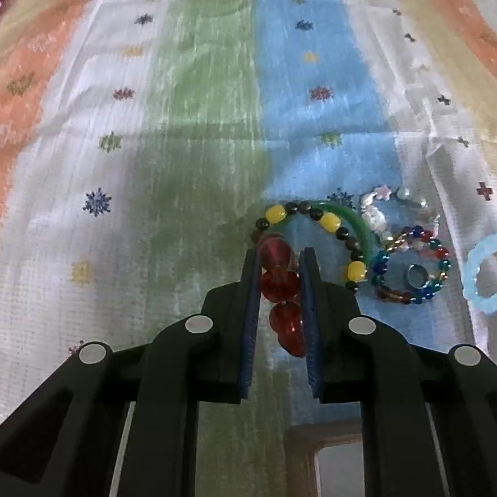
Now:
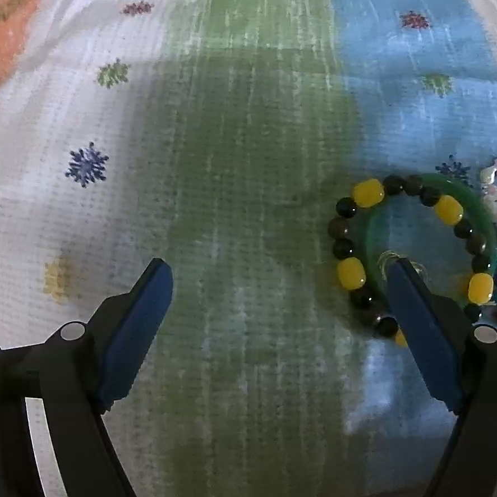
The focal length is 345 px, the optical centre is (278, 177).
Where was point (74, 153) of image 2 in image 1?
[89, 195]
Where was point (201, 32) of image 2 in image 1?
[168, 113]
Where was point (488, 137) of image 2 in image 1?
[370, 173]
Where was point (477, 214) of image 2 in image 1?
[357, 225]
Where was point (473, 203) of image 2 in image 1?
[354, 218]
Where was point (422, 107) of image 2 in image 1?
[317, 157]
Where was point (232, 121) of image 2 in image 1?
[190, 174]
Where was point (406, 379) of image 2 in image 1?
hidden
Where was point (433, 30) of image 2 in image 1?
[334, 99]
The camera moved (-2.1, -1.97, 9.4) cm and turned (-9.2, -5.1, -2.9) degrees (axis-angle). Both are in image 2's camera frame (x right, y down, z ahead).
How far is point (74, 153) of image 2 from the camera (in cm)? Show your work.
Same point in image 1: (89, 195)
Lens distortion: too large to triangulate
Estimated depth ~ 15.1 cm
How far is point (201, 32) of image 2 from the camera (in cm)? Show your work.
Same point in image 1: (168, 113)
Lens distortion: too large to triangulate
Estimated depth ~ 18.9 cm
